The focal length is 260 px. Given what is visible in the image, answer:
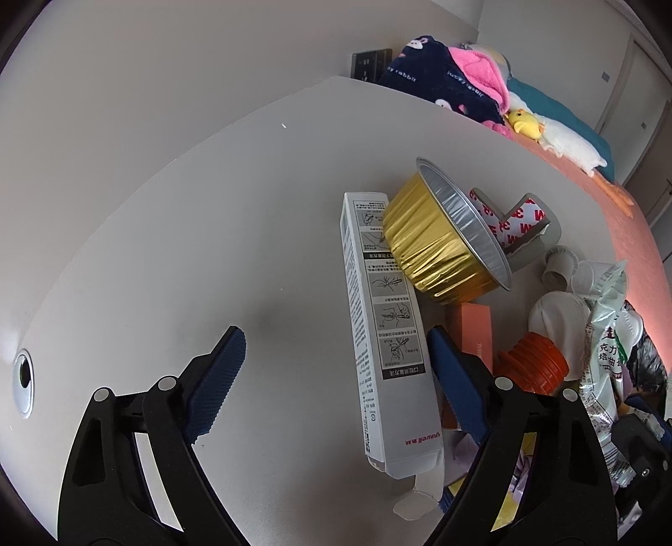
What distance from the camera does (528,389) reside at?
86mm

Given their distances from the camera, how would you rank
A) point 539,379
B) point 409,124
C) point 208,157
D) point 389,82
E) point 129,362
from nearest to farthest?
point 539,379 → point 129,362 → point 208,157 → point 409,124 → point 389,82

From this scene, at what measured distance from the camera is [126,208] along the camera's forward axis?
172 millimetres

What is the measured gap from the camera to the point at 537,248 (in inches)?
4.54

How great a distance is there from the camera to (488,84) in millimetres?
369

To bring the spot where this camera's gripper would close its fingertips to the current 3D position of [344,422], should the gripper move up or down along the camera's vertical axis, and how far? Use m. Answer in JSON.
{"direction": "down", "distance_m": 0.040}

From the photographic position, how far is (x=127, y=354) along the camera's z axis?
4.44 inches

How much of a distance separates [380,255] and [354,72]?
0.441m

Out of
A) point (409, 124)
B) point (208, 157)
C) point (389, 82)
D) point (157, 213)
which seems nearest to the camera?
point (157, 213)

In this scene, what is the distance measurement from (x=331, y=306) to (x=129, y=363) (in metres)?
0.131

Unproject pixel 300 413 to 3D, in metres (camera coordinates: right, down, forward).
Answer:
(-0.018, 0.071, 0.110)

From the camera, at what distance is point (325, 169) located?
204 millimetres

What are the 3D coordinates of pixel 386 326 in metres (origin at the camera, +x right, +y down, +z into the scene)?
(0.021, 0.025, 0.108)

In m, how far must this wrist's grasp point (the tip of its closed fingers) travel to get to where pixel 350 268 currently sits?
0.035

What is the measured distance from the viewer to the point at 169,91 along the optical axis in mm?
155

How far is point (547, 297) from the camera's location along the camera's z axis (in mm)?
117

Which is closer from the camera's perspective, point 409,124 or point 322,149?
point 322,149

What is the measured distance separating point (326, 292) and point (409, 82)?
48.8cm

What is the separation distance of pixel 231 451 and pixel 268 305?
8.3 centimetres

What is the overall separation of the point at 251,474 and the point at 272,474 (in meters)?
0.011

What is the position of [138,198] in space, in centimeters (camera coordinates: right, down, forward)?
(-18.2, -6.3, 17.9)

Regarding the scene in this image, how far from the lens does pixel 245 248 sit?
15.8cm

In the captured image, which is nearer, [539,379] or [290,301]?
[539,379]

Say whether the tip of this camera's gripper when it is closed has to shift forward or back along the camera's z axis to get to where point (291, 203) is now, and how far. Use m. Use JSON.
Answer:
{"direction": "forward", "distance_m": 0.050}

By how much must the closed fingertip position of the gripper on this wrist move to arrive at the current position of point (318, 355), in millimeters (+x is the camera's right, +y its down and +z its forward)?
(-9, 10, -4)

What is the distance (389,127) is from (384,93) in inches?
4.88
